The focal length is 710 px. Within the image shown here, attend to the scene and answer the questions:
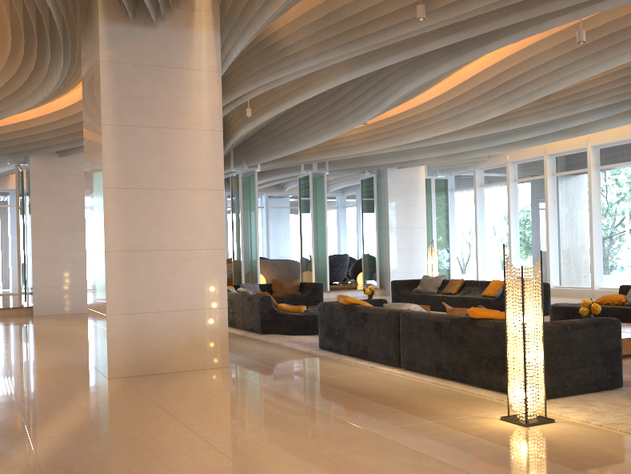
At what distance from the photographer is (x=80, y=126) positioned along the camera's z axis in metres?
13.6

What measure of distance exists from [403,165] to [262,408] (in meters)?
14.4

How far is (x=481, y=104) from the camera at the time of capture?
1221 centimetres

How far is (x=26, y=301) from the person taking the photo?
1666cm

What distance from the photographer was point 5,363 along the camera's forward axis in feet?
26.9

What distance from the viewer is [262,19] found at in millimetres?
7207

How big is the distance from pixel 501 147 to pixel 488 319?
1168cm

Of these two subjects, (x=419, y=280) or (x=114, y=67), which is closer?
(x=114, y=67)

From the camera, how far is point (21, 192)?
16428mm

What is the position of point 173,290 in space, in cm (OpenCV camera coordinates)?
(-145, 55, 725)

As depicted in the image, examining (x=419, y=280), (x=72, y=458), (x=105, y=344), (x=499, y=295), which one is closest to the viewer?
(x=72, y=458)

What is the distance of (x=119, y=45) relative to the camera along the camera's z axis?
7.11 meters

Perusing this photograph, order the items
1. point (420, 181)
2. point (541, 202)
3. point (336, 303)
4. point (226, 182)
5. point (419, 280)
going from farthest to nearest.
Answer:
point (226, 182), point (420, 181), point (541, 202), point (419, 280), point (336, 303)

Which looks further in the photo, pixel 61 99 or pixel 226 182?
pixel 226 182

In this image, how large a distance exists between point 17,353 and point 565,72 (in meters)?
8.35

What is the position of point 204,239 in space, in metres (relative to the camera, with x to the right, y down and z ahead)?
(-1.16, 0.02, 7.41)

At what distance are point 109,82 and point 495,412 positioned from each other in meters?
4.78

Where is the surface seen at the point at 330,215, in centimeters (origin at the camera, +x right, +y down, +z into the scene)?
(59, -82, 2748)

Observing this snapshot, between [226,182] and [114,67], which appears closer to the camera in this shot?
[114,67]

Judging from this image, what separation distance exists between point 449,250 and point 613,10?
1302 centimetres

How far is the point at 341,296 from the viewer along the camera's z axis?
8418mm

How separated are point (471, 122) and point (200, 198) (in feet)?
24.1

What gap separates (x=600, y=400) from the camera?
207 inches
